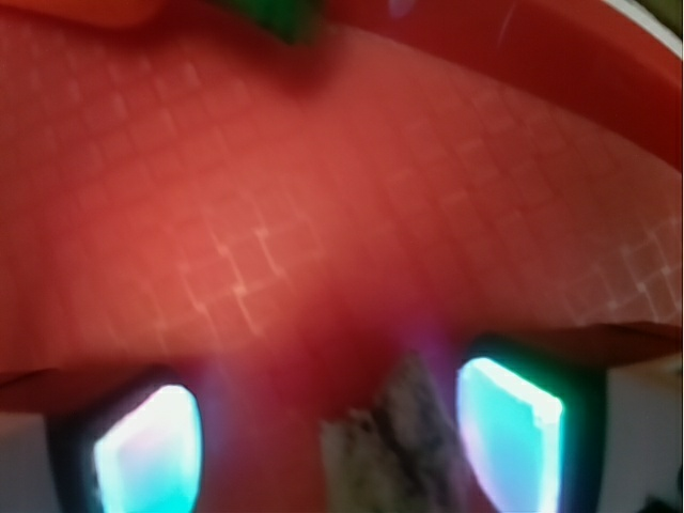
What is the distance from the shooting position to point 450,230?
91mm

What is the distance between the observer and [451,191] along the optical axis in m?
0.092

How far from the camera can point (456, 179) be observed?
0.303 ft
